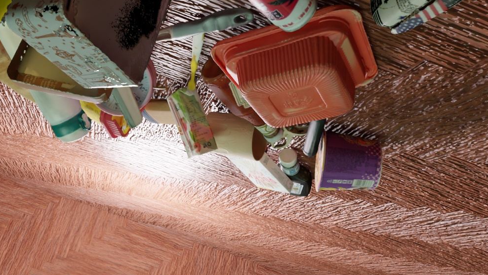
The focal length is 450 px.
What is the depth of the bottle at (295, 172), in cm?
100.0
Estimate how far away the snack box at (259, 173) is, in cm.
95.9
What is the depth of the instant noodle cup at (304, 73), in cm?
57.8
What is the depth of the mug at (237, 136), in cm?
86.1
